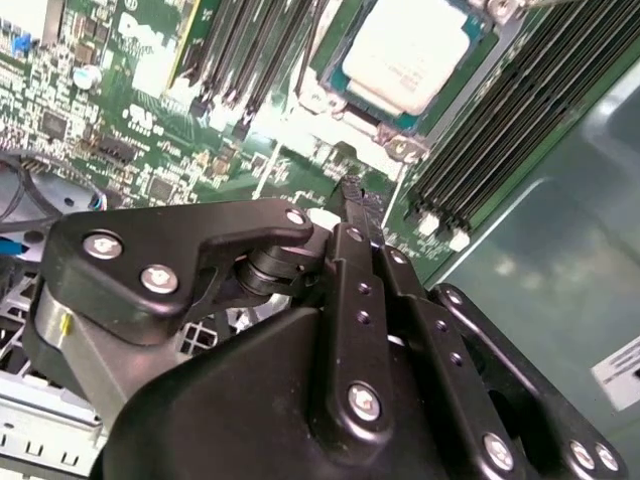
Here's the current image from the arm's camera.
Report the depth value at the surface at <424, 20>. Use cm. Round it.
Close to 16 cm.
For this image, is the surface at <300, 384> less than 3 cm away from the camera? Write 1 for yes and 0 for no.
0
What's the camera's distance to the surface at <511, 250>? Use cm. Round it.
Roughly 20 cm.
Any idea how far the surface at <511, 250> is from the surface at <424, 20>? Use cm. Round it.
About 11 cm apart.
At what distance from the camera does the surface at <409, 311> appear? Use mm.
Looks like 98 mm.
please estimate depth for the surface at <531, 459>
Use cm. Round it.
Maybe 8 cm.
